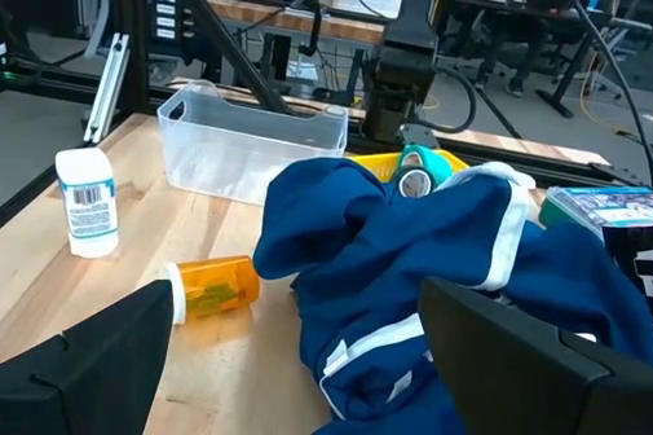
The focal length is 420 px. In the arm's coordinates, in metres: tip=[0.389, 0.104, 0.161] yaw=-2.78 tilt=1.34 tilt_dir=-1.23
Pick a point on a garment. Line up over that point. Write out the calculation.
Garment: pixel (398, 278)
Where the gripper would land: below the picture
Gap right in the picture ≈ 0.060 m
Gap up in the picture ≈ 0.081 m
Picture right, in the arm's axes = (cos(yaw), sin(yaw)) = (cos(-2.78), sin(-2.78)) = (-0.935, -0.354)
Picture up, in the arm's axes = (-sin(yaw), cos(yaw)) = (0.354, -0.935)
Move = gap right * picture right + gap up * picture up = 0.060 * (-0.935, -0.354) + 0.081 * (0.354, -0.935) = (-0.027, -0.097) m
Goal = tip + move = (0.389, 0.104) + (-0.027, -0.097) = (0.362, 0.007) m
Length of the move = sqrt((-0.027)^2 + (-0.097)^2) = 0.101 m
Lined up before moving (within 0.02 m)? 0.101 >= 0.02, so no
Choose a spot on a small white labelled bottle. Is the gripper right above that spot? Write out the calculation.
Small white labelled bottle: pixel (89, 201)
Where the gripper would land: below the picture
Gap right in the picture ≈ -0.141 m
Gap up in the picture ≈ 0.199 m
Picture right, in the arm's axes = (cos(yaw), sin(yaw)) = (cos(-2.78), sin(-2.78)) = (-0.935, -0.354)
Picture up, in the arm's axes = (-sin(yaw), cos(yaw)) = (0.354, -0.935)
Move = gap right * picture right + gap up * picture up = -0.141 * (-0.935, -0.354) + 0.199 * (0.354, -0.935) = (0.202, -0.136) m
Goal = tip + move = (0.389, 0.104) + (0.202, -0.136) = (0.591, -0.032) m
Length of the move = sqrt(0.202^2 + (-0.136)^2) = 0.244 m
Lined up (within 0.02 m)? 0.244 >= 0.02, so no
